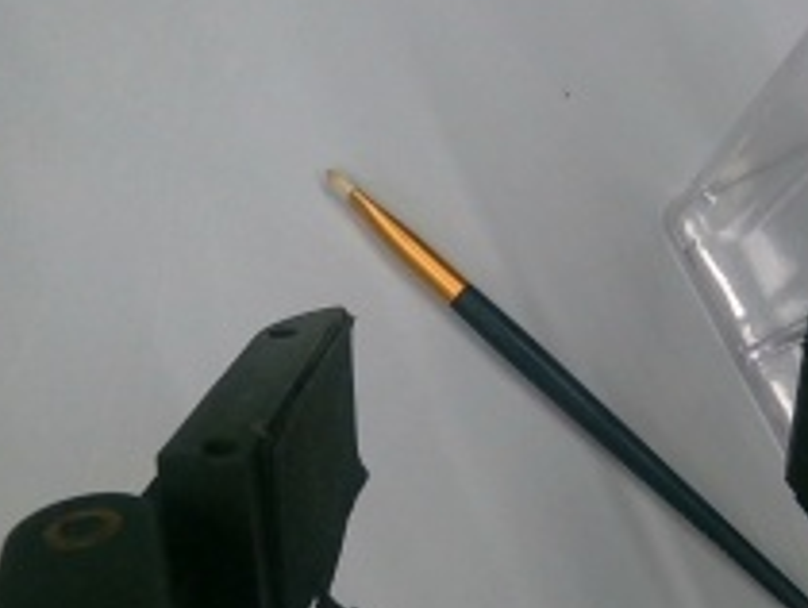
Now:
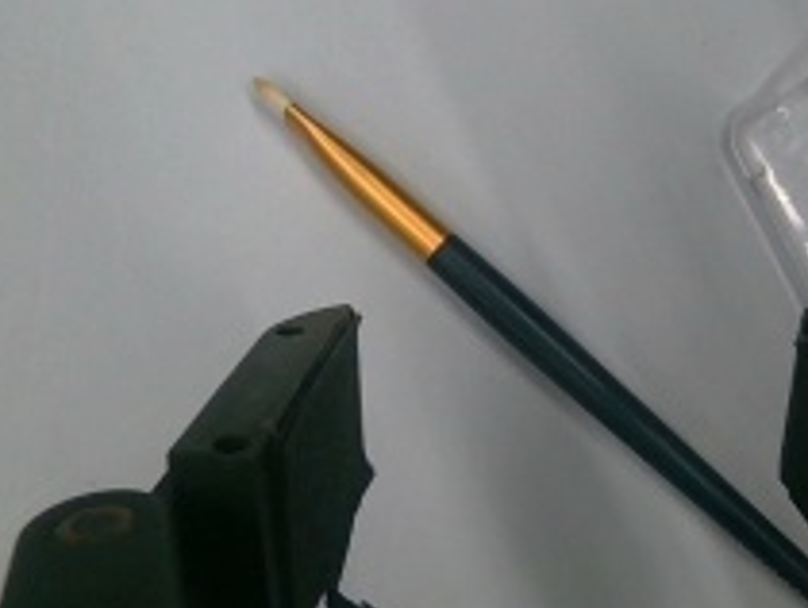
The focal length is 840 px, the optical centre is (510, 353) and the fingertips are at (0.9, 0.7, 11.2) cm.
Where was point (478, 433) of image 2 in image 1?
[489, 439]
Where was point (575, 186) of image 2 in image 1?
[559, 253]
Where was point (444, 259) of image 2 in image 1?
[464, 302]
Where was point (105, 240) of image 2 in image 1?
[209, 286]
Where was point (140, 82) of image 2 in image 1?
[241, 171]
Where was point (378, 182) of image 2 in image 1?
[418, 246]
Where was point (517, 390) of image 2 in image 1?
[519, 406]
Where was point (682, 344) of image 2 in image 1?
[642, 377]
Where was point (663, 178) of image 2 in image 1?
[621, 249]
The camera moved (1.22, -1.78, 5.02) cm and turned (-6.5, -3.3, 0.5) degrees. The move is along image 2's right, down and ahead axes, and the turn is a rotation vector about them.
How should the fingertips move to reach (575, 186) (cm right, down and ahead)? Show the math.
In image 1: (559, 253)
Lens distortion: small
Without the rotation = (559, 253) rotated by (6.5, 3.3, -0.5) degrees = (608, 153)
Disparity in x = 608 - 575 = 33 px
Pixels from centre = 608 - 510 = 98 px
Depth = (focal length · move right - pixels from centre · move ahead) / disparity = (840 · 1.22 - 98 · 5.02) / 33 = (1024.8 - 491.96) / 33 = 532.84 / 33 = 16.1 cm
Right of the camera = (x - centre x) · depth / focal length = (575 - 510) · 16.1 / 840 = 1.2 cm
Down from the camera = (y - centre y) · depth / focal length = (186 - 353) · 16.1 / 840 = -3.2 cm
From the fingertips = (right, down, depth) - fingertips = (1.2, -3.2, 16.1) - (0.9, 0.7, 11.2) = (0.3, -3.9, 4.9) cm
Would closing now pinch that exact spot? no
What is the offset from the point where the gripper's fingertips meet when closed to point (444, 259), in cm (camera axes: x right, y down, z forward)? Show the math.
In image 1: (464, 302)
Lens distortion: small
Without the rotation = (464, 302) rotated by (6.5, 3.3, -0.5) degrees = (511, 206)
Disparity in x = 511 - 444 = 67 px
Pixels from centre = 511 - 510 = 1 px
Depth = (focal length · move right - pixels from centre · move ahead) / disparity = (840 · 1.22 - 1 · 5.02) / 67 = (1024.8 - 5.02) / 67 = 1019.78 / 67 = 15.2 cm
Right of the camera = (x - centre x) · depth / focal length = (444 - 510) · 15.2 / 840 = -1.2 cm
Down from the camera = (y - centre y) · depth / focal length = (259 - 353) · 15.2 / 840 = -1.7 cm
From the fingertips = (right, down, depth) - fingertips = (-1.2, -1.7, 15.2) - (0.9, 0.7, 11.2) = (-2.1, -2.4, 4.0) cm
Would closing now pinch that exact spot? no
